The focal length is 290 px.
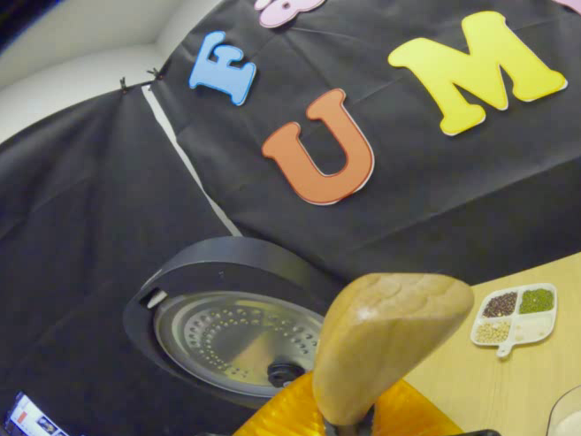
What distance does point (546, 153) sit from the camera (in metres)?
0.429

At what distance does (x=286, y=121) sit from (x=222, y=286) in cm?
74.2

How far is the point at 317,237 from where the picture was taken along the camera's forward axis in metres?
0.856

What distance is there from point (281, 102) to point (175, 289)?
77.7cm

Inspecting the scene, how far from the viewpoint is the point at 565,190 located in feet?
1.356

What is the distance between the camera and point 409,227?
2.250 ft

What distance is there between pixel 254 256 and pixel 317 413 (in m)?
0.115

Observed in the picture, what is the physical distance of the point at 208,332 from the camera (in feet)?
0.734

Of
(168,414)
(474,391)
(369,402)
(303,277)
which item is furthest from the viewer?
(168,414)

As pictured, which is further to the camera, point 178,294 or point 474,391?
point 474,391

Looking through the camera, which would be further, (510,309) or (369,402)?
(510,309)

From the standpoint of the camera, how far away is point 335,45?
0.665m

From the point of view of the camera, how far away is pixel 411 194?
663 millimetres

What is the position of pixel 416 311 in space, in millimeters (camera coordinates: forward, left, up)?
(65, -32, -27)

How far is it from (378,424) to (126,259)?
1.088 m

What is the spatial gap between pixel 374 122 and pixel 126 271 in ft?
3.222

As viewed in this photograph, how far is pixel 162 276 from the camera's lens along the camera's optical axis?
182mm

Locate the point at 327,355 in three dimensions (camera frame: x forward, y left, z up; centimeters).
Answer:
(7.6, -1.0, -4.7)

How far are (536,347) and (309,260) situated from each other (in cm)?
70.1

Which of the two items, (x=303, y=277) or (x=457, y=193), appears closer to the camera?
(x=303, y=277)

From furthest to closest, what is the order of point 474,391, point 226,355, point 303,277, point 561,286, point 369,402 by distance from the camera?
point 561,286, point 474,391, point 226,355, point 303,277, point 369,402

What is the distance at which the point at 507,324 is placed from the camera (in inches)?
14.51

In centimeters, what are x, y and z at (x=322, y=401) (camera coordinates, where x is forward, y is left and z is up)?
(8.1, -0.8, -7.3)
